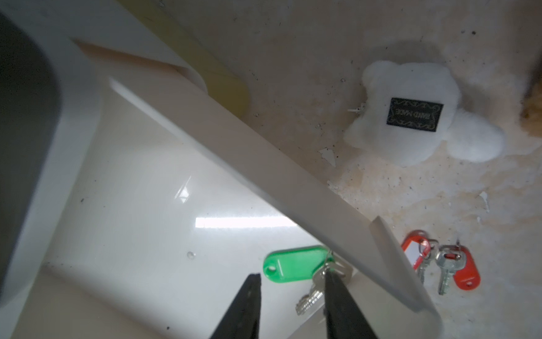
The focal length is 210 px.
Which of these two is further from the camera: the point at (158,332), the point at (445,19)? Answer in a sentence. Of the point at (158,332) and the point at (445,19), the one farther from the camera is the point at (158,332).
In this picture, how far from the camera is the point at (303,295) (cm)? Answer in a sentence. Along the camera's viewing axis, the point at (303,295) is 15.4 cm out.
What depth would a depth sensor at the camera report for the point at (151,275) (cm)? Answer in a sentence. The point at (151,275) is at a depth of 16.7 cm.
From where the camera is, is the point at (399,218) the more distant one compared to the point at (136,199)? yes
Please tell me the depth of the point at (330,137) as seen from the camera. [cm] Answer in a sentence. The estimated depth of the point at (330,137) from the camera is 18.6 cm.
